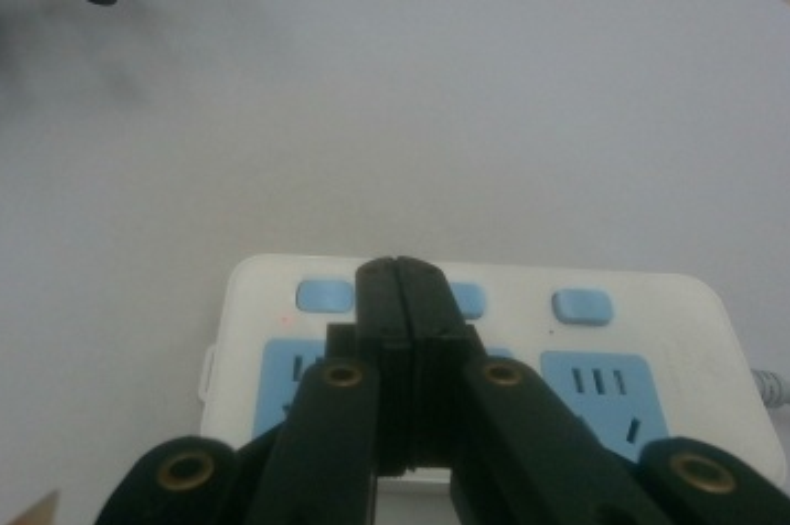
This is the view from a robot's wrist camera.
<question>To move the socket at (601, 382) toward the middle of the image, do I slide it right or left?</question>
<answer>left</answer>
<question>Where would you grab the blue switch button at (581, 305), its right or left side, to pull it in toward the middle of the image?</question>
<answer>left</answer>
